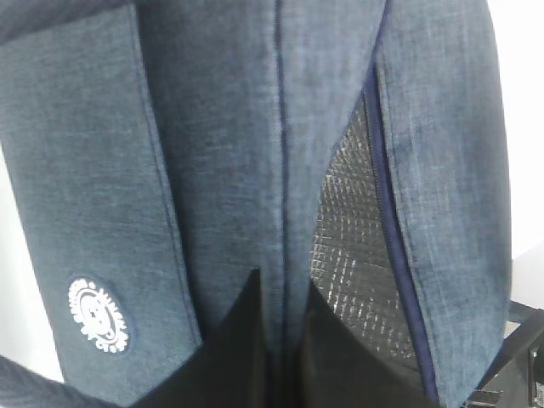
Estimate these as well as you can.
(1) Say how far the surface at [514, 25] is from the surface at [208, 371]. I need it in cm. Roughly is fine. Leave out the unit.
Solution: 56
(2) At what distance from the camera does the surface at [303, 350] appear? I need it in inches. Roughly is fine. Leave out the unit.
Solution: 3
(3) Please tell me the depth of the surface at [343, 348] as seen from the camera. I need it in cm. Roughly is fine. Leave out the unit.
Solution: 8
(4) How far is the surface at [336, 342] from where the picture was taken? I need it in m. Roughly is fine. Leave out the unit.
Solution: 0.08
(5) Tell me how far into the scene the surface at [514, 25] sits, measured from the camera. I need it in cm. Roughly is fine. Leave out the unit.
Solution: 49
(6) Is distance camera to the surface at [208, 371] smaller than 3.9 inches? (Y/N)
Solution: Y
